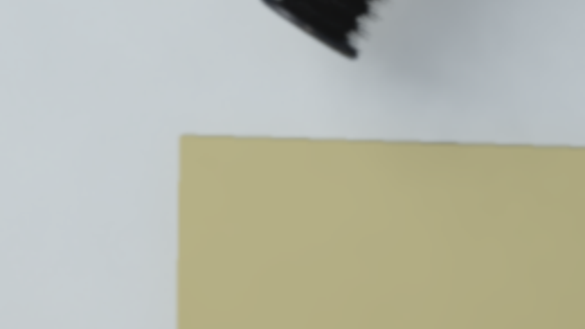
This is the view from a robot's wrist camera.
The camera sees pixel 359,134 at a depth of 20.7 centimetres.
The straight-line distance between the tile at 431,327 and pixel 574,169 is 3.8 centimetres.
The depth of the tile at 431,327 is 20.7 centimetres.
The image puts pixel 482,39 at a depth of 20.3 centimetres.
The range from the camera to pixel 486,257 is 20.5 centimetres.
In this image, the depth of pixel 291,242 is roughly 20.7 centimetres.
